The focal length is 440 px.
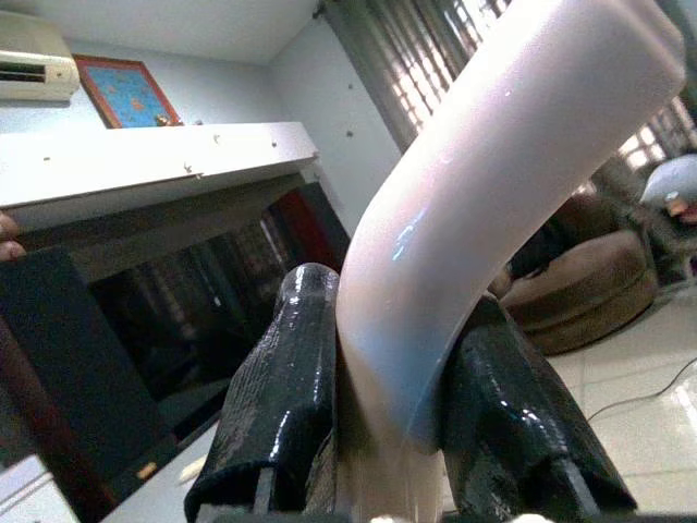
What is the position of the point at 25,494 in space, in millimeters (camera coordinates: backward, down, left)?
(-937, 497, 678)

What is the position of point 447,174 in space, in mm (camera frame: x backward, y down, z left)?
(-62, -12, -14)

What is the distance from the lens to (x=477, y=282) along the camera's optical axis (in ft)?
0.209

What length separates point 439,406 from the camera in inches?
2.72

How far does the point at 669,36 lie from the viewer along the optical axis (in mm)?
68

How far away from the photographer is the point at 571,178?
0.063 meters

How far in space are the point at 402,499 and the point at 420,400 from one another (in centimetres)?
2.0

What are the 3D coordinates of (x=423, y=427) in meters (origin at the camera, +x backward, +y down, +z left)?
(-0.070, 0.027, -0.012)

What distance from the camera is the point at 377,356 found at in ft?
0.220

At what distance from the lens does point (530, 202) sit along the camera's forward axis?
0.062 metres

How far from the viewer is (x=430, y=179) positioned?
0.208 ft

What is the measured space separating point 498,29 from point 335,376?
58mm

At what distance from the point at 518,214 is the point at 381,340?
0.088 feet

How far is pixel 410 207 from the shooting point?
6.4cm

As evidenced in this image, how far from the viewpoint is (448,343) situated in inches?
2.59
